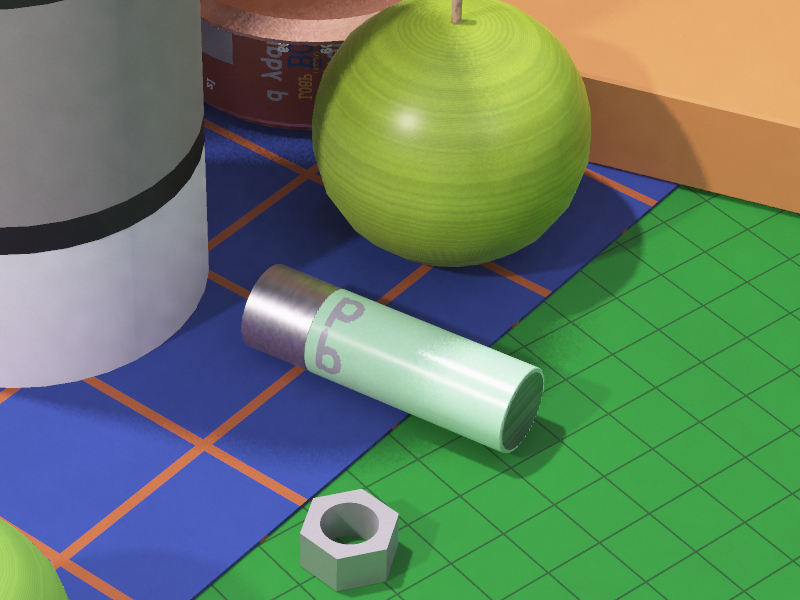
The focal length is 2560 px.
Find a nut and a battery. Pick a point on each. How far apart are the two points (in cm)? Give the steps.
Nut: at (349, 521), depth ≈ 56.1 cm
Battery: at (393, 357), depth ≈ 58.1 cm
Gap in the image plane ≈ 3.7 cm
Depth gap = 58.1 - 56.1 = 2.0 cm
Straight-line distance = sqrt(gap in the image plane^2 + depth gap^2) = sqrt(3.7^2 + 2.0^2) = 4.2 cm
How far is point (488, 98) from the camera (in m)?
0.594
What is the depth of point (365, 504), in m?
0.557
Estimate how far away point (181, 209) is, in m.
0.595
